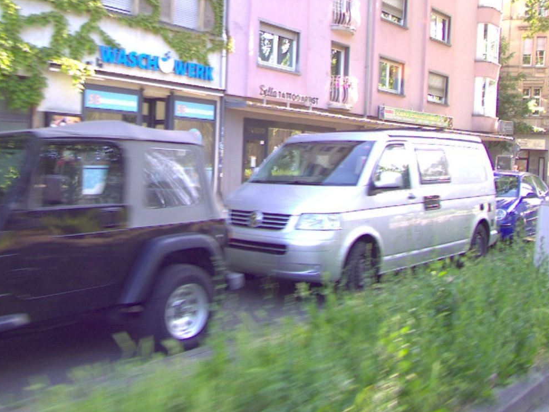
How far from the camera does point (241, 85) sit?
16.9m

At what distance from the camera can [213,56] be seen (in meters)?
16.0

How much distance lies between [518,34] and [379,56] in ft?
85.6

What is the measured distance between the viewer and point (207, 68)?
1571 cm

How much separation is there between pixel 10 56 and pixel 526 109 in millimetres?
36954

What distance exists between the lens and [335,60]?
22.9 metres

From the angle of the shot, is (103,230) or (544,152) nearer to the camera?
(103,230)

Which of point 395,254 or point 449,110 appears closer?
point 395,254

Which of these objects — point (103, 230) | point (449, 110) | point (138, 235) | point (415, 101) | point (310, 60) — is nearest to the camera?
point (103, 230)

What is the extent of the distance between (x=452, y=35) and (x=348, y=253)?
2509cm

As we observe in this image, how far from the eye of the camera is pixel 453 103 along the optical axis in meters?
29.3

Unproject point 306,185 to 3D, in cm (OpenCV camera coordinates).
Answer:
(34, -23, 662)

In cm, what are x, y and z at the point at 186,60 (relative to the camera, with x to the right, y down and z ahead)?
(-243, -388, 1503)

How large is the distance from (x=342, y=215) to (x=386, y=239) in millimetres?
1015

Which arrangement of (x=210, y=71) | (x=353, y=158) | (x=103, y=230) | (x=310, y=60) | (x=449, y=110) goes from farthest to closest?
(x=449, y=110) → (x=310, y=60) → (x=210, y=71) → (x=353, y=158) → (x=103, y=230)

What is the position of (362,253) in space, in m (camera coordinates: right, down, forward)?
(0.95, 0.51, 6.55)

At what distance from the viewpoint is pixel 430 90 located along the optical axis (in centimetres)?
2712

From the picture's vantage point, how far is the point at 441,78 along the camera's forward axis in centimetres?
2821

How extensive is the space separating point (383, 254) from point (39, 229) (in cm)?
431

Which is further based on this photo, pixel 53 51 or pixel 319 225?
pixel 53 51

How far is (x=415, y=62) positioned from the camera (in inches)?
1019

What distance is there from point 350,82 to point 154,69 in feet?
29.7

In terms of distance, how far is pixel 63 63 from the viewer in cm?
1174
